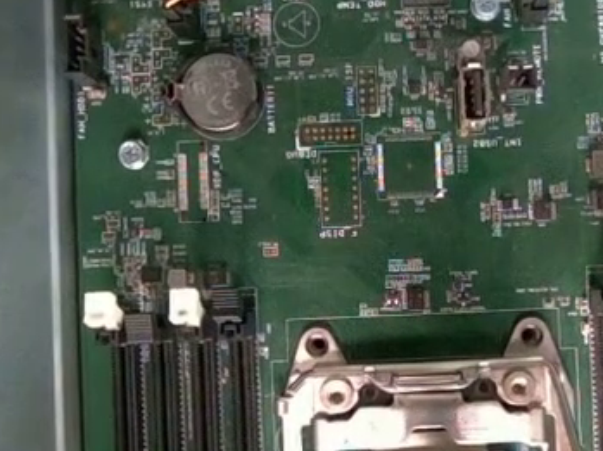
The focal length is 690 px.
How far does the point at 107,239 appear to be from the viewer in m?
0.190

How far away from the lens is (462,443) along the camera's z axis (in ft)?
0.543

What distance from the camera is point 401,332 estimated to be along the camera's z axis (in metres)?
0.177

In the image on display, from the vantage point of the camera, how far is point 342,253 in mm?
180

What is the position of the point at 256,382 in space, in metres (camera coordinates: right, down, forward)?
(-0.011, 0.041, 0.179)

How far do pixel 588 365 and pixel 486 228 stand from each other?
4.5cm

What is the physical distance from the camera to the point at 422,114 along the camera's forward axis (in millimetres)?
180

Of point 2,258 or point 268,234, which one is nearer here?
point 2,258

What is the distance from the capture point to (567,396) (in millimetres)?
161

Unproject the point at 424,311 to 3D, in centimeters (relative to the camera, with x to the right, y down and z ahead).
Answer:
(3.2, 2.3, 17.6)

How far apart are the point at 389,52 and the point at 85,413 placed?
12.4 centimetres

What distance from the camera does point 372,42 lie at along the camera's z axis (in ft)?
0.602

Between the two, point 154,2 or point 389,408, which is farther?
point 154,2

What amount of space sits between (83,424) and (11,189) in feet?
0.208

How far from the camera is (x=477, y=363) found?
16.8cm

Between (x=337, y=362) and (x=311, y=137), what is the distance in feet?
0.195

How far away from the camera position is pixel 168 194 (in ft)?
0.617

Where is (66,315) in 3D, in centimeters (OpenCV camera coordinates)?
(-6.0, 2.4, 18.6)

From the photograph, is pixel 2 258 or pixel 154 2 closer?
pixel 2 258

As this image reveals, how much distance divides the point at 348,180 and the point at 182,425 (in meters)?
0.077

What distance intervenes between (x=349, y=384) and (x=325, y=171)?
0.183ft
